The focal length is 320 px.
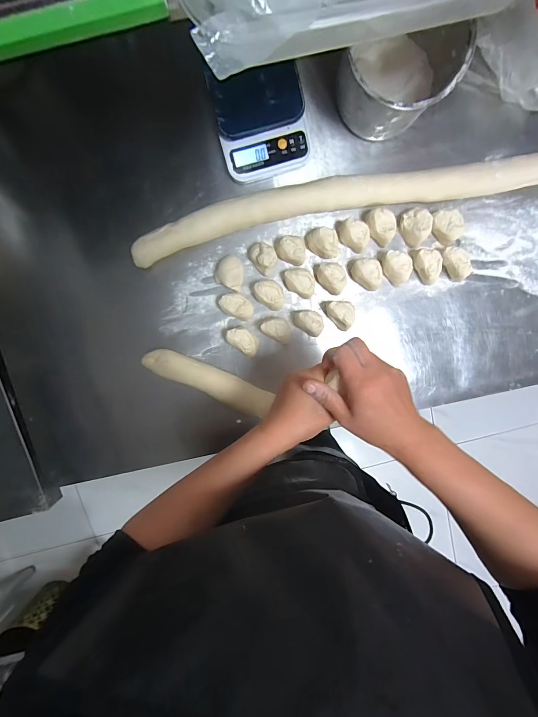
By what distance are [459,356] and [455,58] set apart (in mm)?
422

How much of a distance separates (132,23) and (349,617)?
449mm

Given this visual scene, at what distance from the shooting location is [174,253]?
51.6cm

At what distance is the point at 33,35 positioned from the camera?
9.74 inches

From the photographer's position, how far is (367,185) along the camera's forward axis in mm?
494

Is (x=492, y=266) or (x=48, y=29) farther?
(x=492, y=266)

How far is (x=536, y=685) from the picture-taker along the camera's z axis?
17.3 centimetres

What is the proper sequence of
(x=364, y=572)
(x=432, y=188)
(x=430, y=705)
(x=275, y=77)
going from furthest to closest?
(x=432, y=188) → (x=275, y=77) → (x=364, y=572) → (x=430, y=705)

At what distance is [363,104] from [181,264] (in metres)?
0.34

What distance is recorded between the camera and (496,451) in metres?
1.78

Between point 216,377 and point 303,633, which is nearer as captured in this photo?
point 303,633

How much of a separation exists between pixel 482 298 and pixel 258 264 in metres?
0.39

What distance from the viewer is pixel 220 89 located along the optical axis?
0.48m

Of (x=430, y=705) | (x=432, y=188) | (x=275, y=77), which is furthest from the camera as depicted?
(x=432, y=188)

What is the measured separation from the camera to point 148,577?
0.757 ft

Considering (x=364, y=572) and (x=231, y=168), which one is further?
(x=231, y=168)

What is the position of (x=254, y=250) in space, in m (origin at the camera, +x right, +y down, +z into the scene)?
(-0.022, -0.168, 0.513)

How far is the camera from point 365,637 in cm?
18.5

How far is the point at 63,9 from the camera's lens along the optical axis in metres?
0.24

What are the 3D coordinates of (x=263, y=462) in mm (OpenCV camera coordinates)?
(-6, 122, 367)

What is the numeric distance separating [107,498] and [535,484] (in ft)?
7.20

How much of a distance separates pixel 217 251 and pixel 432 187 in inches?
14.24

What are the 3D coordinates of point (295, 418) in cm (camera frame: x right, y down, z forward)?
(3.2, 7.3, 37.9)
